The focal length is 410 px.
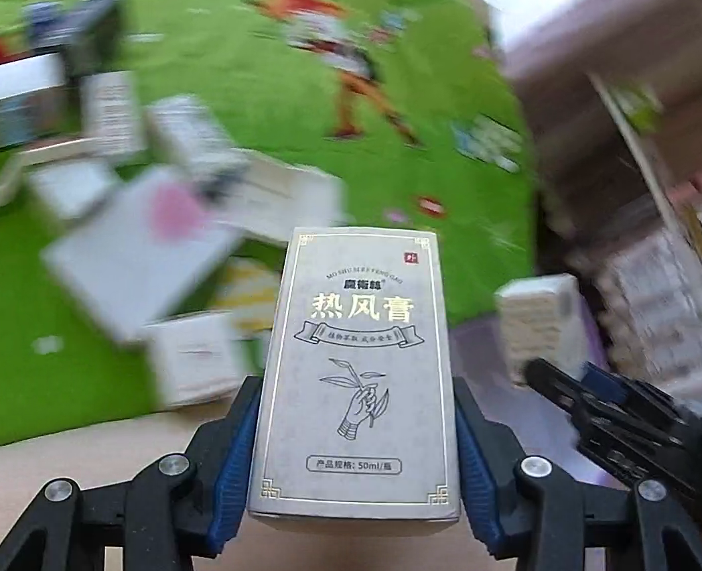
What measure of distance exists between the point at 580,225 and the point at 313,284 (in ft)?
5.618

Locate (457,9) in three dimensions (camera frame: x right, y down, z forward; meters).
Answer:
(0.133, -0.345, 0.422)

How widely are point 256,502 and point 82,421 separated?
152mm

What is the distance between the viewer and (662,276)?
4.395 ft

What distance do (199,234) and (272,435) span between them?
0.489 ft

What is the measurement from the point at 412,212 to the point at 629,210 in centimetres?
109.2

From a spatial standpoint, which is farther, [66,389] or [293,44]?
[293,44]

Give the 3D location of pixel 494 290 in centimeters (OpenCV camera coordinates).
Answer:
(14.2, 0.5, 39.6)

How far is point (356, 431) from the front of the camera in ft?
0.325

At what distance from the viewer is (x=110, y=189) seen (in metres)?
0.187

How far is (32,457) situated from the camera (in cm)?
14.9

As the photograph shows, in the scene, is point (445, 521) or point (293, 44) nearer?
point (445, 521)

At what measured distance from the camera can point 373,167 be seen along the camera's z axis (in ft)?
1.189

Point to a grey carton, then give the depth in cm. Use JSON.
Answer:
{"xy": [357, 385], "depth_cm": 10.7}

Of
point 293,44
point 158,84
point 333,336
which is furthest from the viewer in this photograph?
point 293,44

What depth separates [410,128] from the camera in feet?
1.366

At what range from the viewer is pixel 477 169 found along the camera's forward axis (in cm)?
43.2

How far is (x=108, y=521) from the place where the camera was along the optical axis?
0.063 m
